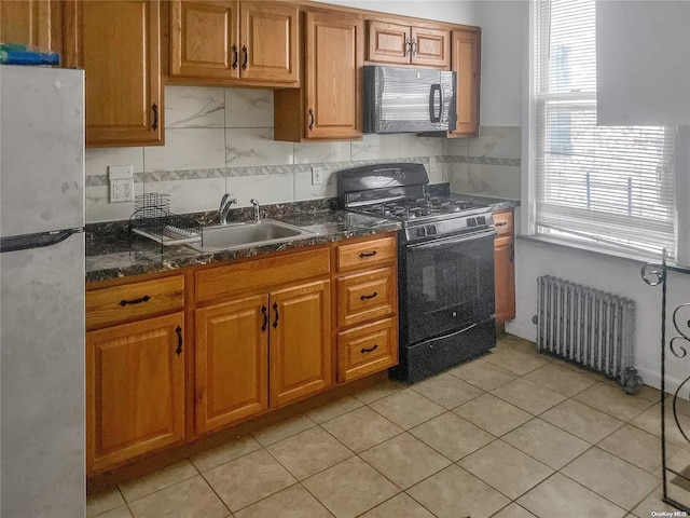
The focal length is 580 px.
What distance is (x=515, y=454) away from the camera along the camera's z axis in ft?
8.61

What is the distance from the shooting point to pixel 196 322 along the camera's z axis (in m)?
2.49

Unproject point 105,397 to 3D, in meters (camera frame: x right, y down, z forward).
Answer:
(-0.94, 0.54, 2.27)

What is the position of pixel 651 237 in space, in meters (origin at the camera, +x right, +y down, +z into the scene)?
(1.71, -0.12, 3.24)

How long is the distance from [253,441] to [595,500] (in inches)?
59.0

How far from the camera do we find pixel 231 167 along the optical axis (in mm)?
3182

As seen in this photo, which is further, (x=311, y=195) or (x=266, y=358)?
(x=311, y=195)

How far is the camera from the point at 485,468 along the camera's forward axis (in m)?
2.52

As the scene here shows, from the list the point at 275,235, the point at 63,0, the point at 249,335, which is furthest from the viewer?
the point at 275,235

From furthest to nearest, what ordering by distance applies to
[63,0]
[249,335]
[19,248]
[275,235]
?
1. [275,235]
2. [249,335]
3. [63,0]
4. [19,248]

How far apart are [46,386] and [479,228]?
2511mm

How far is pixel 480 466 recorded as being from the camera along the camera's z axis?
2.53 m

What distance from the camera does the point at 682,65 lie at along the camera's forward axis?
2.54m

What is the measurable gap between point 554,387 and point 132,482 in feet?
7.40

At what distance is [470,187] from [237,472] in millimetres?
2609

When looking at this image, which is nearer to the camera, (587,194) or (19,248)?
(19,248)

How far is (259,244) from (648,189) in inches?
85.0

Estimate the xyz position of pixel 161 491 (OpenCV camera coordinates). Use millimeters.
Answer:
(-755, 954, 2387)

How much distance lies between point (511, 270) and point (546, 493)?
1845 mm

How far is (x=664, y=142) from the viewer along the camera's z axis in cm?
307

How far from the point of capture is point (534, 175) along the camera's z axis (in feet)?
12.5

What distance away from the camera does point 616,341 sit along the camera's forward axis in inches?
131

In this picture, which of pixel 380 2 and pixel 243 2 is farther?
pixel 380 2
